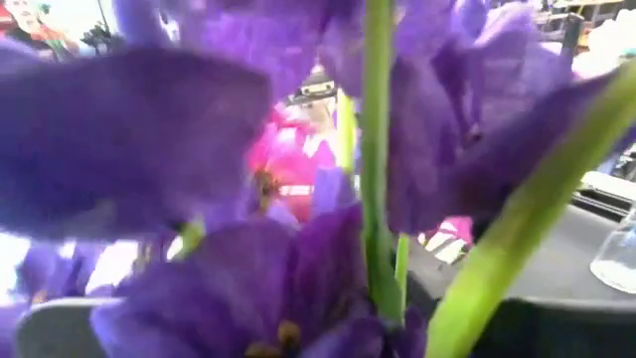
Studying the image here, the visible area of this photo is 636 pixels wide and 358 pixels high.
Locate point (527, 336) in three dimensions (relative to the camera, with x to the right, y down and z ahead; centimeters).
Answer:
(2.4, 1.8, 3.7)

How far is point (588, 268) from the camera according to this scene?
0.451 m

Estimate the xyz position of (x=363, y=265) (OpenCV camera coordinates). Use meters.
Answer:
(0.009, 0.018, 0.069)

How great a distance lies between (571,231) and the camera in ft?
1.716

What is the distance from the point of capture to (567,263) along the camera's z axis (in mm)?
463

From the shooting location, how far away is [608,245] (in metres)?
0.435

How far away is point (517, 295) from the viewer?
419mm

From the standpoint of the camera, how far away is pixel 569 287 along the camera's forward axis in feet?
1.389

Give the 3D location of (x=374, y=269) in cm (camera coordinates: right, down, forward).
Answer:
(1.2, 1.9, 6.9)

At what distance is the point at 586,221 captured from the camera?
1.770ft

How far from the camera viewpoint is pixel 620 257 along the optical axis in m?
0.413

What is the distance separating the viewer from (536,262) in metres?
0.470
